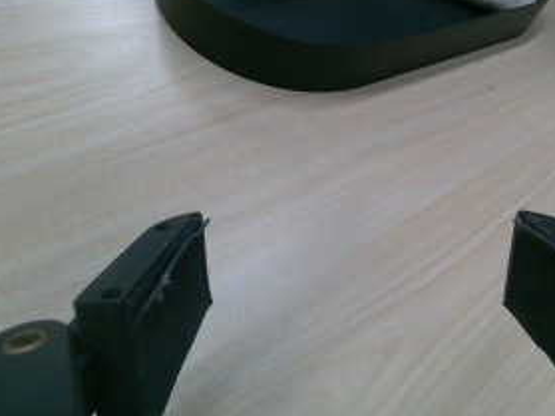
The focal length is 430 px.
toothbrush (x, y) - not in the image
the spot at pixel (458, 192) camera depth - 0.199 m
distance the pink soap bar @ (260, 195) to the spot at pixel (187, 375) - not in view
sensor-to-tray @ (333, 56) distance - 0.200 m
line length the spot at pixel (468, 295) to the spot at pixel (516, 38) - 0.218 m
